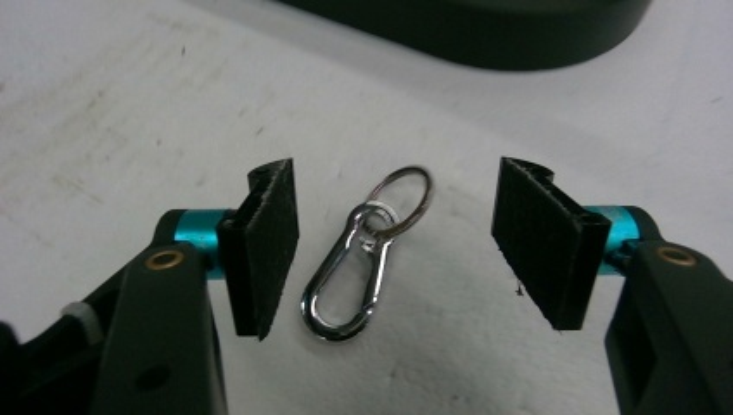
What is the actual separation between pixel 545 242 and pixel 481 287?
0.154 ft

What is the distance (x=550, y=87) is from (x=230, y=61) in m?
0.150

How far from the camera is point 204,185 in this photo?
150 millimetres

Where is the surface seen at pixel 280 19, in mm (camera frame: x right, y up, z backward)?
(-45, 99, -198)

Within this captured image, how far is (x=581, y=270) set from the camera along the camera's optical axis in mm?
72

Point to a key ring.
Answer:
(401, 197)

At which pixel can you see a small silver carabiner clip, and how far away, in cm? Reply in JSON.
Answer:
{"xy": [346, 282], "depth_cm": 12.7}

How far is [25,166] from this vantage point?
6.30 inches

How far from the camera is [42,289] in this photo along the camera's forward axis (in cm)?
13.2

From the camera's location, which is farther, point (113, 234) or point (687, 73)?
point (687, 73)

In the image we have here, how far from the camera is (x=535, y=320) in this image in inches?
4.62

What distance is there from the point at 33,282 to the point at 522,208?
6.49 inches

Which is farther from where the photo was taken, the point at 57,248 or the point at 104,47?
the point at 104,47

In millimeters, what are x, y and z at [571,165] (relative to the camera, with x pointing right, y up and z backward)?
(79, 16, -144)

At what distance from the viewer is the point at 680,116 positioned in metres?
0.152

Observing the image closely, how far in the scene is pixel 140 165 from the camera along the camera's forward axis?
0.514ft

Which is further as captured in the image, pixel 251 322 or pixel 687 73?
pixel 687 73

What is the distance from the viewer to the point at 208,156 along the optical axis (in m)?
0.157

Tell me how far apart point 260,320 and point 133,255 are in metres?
0.088
